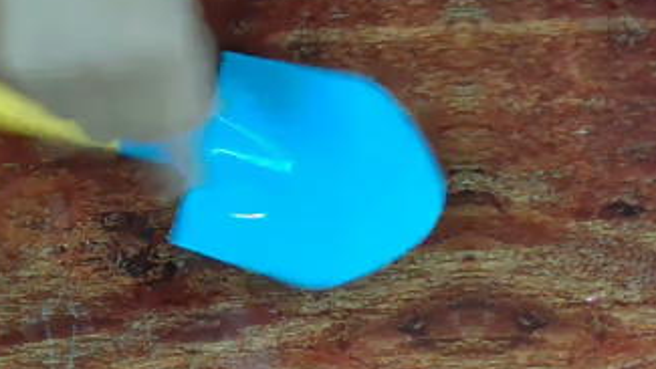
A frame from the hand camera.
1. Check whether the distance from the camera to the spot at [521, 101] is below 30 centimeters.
nope
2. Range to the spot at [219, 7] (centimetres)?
Depth: 44.2 centimeters.
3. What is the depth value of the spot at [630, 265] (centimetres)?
About 47.3 centimeters.
